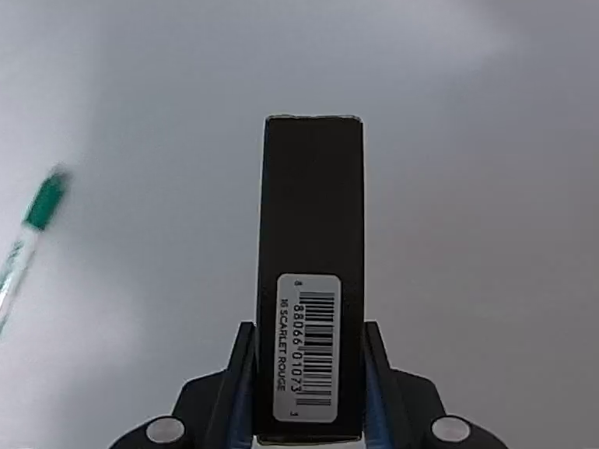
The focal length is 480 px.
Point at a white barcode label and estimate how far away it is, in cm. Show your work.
Position in the image: (308, 299)
Opposite edges: (304, 421), (309, 274)
Size in pixels = √((309 − 304)² + (421 − 274)²) = 147 px
Physical size ≈ 3.1 cm
Depth = focal length × physical size ÷ size in pixels = 480 × 3.1 ÷ 147 = 10.1 cm
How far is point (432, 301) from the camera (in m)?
0.18
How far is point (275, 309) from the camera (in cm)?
10.0
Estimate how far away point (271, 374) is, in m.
0.10
